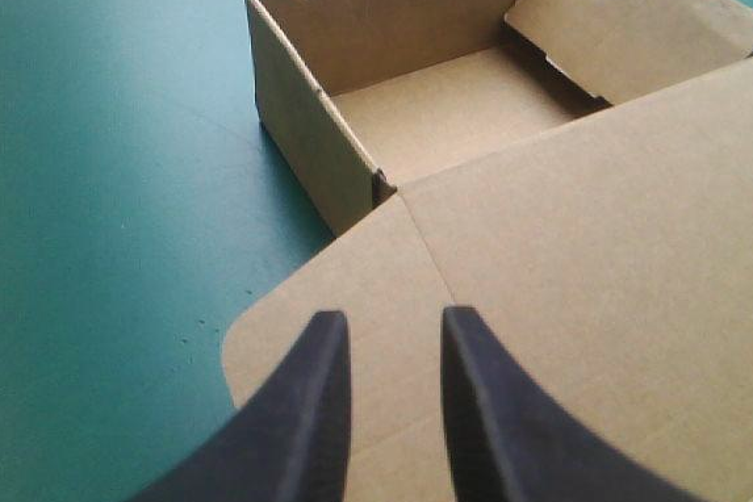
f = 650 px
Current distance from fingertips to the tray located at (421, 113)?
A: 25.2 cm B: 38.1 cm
B

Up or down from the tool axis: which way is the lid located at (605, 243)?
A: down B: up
A

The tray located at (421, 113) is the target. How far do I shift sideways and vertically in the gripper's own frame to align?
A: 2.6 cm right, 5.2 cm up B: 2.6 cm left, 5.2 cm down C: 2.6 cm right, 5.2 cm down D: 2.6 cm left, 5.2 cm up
C

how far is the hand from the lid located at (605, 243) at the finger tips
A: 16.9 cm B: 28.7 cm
A

